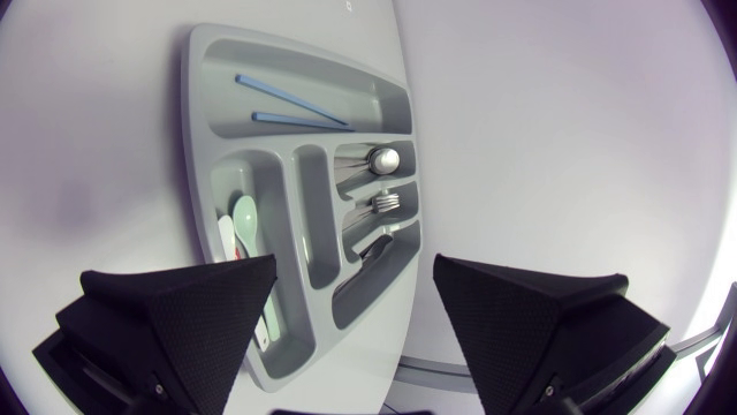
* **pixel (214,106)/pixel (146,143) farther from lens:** pixel (214,106)
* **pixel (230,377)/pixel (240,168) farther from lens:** pixel (240,168)
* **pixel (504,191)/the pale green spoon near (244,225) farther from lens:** pixel (504,191)
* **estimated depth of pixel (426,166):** 64.2 cm
